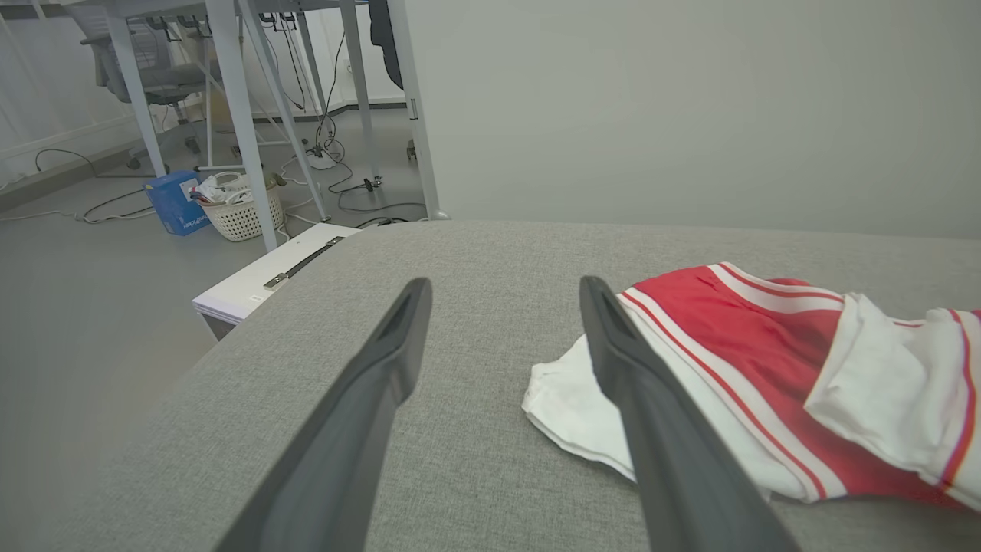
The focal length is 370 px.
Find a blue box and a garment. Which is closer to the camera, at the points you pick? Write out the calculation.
Blue box: pixel (182, 215), depth ≈ 130.4 cm
Garment: pixel (829, 386), depth ≈ 17.7 cm
Depths: 17.7 < 130.4
Closer: garment
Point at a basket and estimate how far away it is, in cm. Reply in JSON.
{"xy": [233, 217], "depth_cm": 120.6}
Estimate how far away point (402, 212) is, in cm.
137.4
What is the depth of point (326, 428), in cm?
6.2
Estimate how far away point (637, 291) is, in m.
0.277
